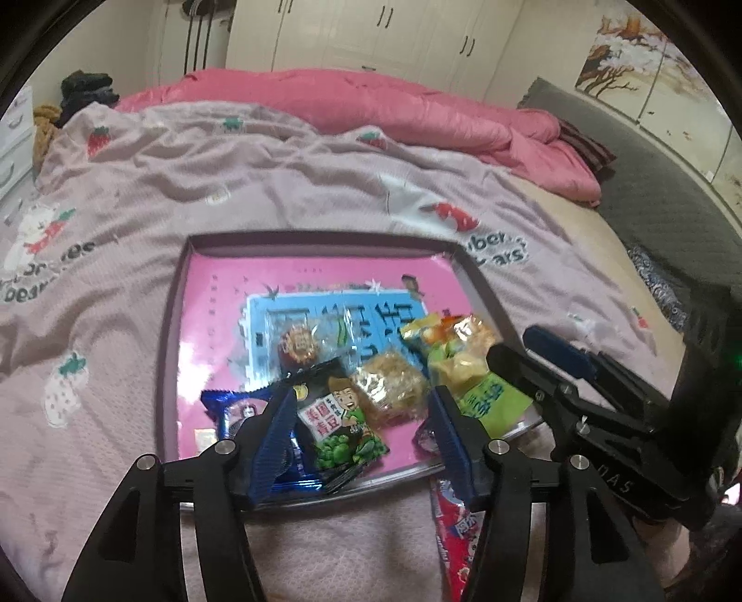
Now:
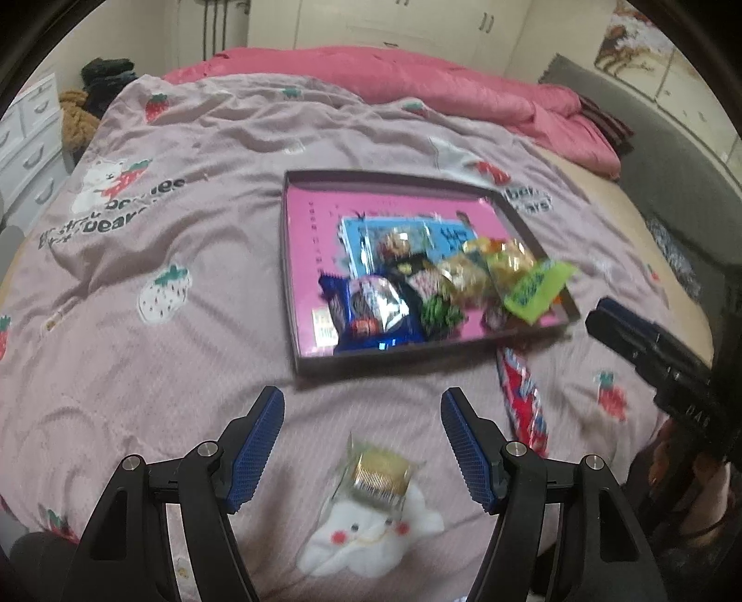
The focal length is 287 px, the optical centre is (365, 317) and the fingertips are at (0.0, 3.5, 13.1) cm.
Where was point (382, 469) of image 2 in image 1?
out of view
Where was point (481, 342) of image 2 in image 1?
[403, 483]
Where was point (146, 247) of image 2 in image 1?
[47, 332]
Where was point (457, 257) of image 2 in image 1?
[388, 354]
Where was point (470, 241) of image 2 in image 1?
[412, 321]
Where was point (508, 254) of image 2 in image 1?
[456, 350]
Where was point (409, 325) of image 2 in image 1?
[300, 469]
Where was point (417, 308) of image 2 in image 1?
[310, 448]
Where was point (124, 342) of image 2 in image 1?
[33, 441]
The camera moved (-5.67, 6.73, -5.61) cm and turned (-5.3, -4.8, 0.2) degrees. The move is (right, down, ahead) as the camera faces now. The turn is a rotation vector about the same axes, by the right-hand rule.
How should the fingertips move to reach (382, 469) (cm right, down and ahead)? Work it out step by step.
Match in image 1: out of view, so can't triangulate
Depth ≈ 15.8 cm
Right of the camera ≈ 1.0 cm
Down from the camera ≈ 9.3 cm
Offset = (right, down, depth) - fingertips = (1.0, 9.3, 15.8) - (0.0, 3.5, 13.1) = (1.0, 5.8, 2.7) cm
Between the fingers? no
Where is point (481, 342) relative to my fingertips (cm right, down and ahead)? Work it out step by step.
Match in image 1: (403, 483)
Lens distortion: too large to triangulate
Depth ≈ 21.8 cm
Right of the camera ≈ 9.4 cm
Down from the camera ≈ 2.1 cm
Offset = (right, down, depth) - fingertips = (9.4, 2.1, 21.8) - (0.0, 3.5, 13.1) = (9.4, -1.4, 8.7) cm
Between the fingers? no
